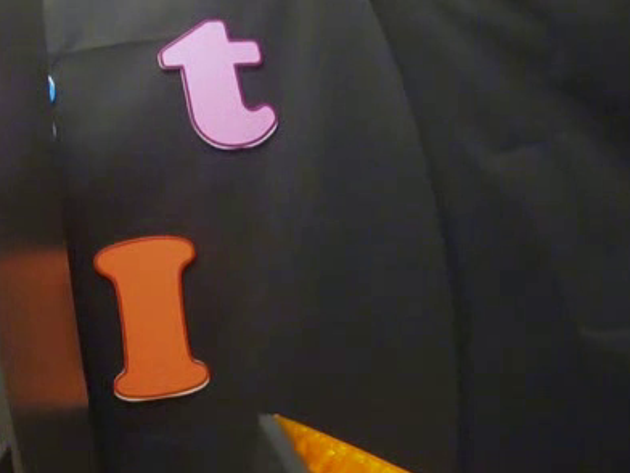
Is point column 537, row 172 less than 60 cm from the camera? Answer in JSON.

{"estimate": false}

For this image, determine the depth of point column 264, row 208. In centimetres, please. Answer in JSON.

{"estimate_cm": 88.7}

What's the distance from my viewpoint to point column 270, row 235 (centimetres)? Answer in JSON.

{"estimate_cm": 88.5}

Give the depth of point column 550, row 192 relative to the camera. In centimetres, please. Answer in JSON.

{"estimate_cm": 81.2}

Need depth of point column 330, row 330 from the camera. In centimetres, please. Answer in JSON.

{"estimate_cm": 89.8}

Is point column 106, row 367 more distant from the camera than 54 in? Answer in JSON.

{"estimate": false}

